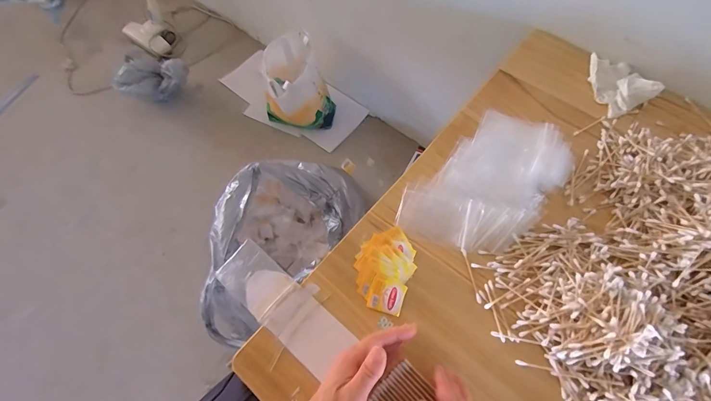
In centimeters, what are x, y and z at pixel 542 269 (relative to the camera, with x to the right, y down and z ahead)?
(25.7, 9.5, 47.8)

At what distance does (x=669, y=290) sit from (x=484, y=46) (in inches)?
42.71

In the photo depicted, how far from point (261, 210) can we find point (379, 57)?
2.527ft

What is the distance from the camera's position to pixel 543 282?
466 mm

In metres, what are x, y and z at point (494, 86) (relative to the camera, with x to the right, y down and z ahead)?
(0.260, -0.213, 0.650)

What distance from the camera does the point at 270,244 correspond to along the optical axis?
1159mm

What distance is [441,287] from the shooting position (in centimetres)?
48.5

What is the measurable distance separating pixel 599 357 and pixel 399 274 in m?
0.248

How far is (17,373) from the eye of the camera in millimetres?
1285

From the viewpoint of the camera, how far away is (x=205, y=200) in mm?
1723

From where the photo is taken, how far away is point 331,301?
0.468 metres

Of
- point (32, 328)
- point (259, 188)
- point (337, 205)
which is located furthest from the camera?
point (32, 328)

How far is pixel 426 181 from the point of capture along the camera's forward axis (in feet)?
1.752

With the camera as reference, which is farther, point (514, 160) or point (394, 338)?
point (514, 160)

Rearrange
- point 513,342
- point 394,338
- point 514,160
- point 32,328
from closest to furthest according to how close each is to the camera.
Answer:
point 394,338 → point 513,342 → point 514,160 → point 32,328

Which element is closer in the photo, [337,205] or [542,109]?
[542,109]

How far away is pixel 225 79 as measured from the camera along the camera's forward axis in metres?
2.346

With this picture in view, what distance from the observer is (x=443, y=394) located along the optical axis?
1.186ft

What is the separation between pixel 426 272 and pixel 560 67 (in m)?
0.497

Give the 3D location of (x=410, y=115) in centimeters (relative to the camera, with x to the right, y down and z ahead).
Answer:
(22.9, -35.3, 144.2)

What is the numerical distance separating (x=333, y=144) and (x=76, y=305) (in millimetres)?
1219

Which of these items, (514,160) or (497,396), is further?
(514,160)

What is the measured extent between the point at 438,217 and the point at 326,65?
113.4 cm
